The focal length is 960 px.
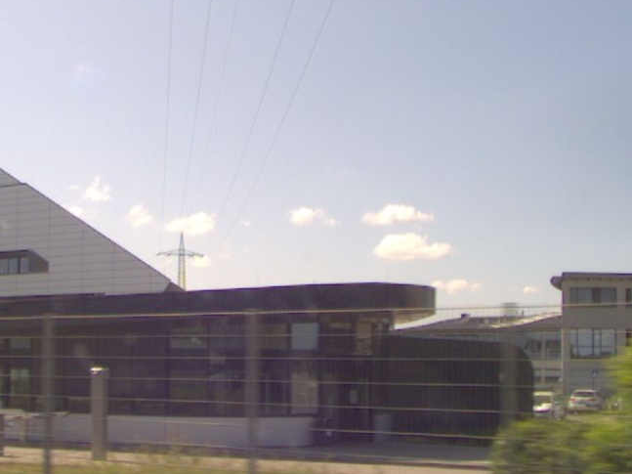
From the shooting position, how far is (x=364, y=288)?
29.3 metres

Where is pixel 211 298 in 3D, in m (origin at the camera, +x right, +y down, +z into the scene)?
(-3.24, 1.82, 29.07)

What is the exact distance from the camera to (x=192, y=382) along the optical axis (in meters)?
9.00

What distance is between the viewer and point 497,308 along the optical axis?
7718 mm

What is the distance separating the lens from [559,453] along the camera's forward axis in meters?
9.75

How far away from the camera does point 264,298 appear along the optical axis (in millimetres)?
28615

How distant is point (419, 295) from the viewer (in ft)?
102

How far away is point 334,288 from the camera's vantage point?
94.8ft

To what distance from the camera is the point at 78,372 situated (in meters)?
9.66

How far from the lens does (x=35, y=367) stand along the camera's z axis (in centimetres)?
996
